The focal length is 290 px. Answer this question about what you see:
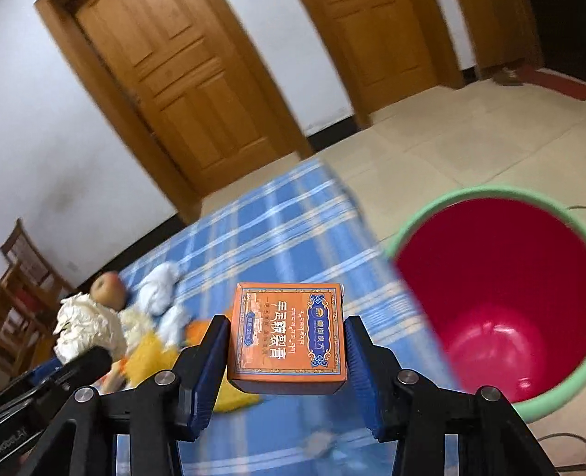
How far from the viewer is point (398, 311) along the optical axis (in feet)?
0.674

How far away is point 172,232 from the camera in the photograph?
192.6 centimetres

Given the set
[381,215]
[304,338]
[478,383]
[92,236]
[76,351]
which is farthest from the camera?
[92,236]

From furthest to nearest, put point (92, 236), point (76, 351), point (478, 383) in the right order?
point (92, 236), point (478, 383), point (76, 351)

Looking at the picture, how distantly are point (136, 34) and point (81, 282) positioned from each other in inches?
79.63

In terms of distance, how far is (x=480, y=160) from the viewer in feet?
3.540

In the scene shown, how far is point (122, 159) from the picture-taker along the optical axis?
154.2 centimetres

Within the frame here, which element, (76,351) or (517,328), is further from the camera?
(517,328)

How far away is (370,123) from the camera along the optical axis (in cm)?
177.6

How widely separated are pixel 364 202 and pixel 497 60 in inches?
74.74

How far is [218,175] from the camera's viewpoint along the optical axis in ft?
6.698

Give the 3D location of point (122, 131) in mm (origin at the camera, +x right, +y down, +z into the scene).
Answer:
(-1038, -663, 1446)

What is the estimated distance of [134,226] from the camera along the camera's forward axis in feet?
6.008

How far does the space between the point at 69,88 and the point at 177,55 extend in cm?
73.6

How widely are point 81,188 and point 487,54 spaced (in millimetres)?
3189

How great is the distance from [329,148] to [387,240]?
963 mm

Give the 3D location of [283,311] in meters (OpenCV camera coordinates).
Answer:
(-0.004, 0.029, 0.109)

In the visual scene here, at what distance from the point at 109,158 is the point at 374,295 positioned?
1869 millimetres

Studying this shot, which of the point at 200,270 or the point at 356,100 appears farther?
the point at 356,100

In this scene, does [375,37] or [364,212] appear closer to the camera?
[364,212]

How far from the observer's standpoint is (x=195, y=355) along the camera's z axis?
0.083m

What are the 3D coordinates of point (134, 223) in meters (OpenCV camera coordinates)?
(-1.123, -0.112, 1.817)

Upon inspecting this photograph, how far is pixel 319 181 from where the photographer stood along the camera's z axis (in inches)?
15.79
